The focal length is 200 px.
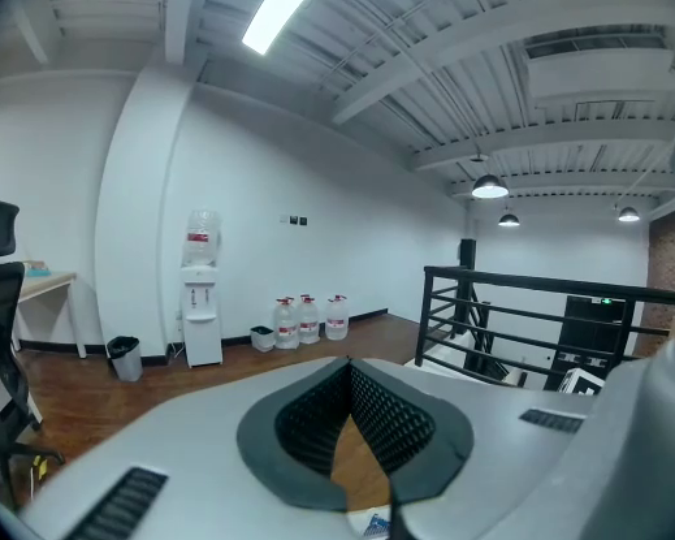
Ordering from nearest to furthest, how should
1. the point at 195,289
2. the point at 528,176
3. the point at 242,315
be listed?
the point at 195,289
the point at 242,315
the point at 528,176

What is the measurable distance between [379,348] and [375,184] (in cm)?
226.3

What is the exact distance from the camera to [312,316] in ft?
7.014

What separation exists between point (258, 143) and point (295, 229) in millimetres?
1015

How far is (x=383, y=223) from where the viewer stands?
2.871 m

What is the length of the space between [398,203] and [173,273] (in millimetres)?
3118

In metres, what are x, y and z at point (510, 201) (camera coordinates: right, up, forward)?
(3.736, 1.446, 3.192)

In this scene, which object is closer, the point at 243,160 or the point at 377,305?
the point at 243,160

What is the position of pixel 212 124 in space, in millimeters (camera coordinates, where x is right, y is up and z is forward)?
(-1247, 1386, 1455)

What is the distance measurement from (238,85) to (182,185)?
1254 millimetres

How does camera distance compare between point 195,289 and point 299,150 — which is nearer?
point 195,289

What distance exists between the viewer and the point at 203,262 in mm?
1493

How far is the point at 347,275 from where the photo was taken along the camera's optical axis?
2.588 m

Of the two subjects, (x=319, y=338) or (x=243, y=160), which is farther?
(x=319, y=338)

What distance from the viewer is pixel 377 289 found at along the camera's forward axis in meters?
2.913

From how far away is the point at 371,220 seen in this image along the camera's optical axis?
8.966 ft

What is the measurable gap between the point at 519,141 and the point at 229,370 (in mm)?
4309

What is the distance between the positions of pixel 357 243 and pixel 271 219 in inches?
46.49

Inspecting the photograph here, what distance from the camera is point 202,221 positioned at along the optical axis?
1496 mm

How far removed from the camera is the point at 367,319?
2.894 metres

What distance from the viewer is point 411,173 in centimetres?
317.2

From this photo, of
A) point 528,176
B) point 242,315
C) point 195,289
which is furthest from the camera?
point 528,176

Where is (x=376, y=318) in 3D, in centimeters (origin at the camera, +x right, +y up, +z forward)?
(59.9, -75.6, 298.5)
